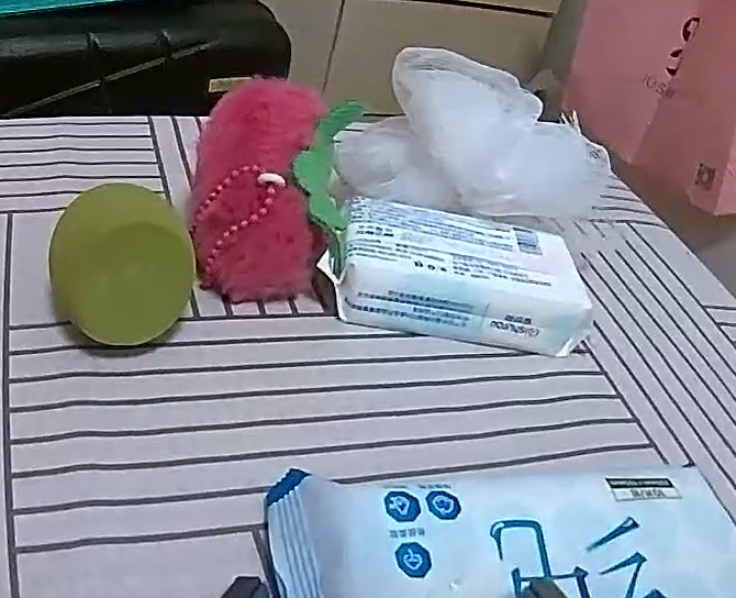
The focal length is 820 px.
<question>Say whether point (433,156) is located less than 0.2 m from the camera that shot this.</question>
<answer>No.</answer>
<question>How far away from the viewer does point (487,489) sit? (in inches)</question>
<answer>7.2 in.</answer>
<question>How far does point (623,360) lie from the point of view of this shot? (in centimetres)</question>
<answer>26.7 cm.</answer>
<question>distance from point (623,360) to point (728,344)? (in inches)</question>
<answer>2.3 in.</answer>
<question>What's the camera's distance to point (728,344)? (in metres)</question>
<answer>0.294 m.</answer>
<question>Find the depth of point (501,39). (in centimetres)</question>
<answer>117.9 cm.</answer>
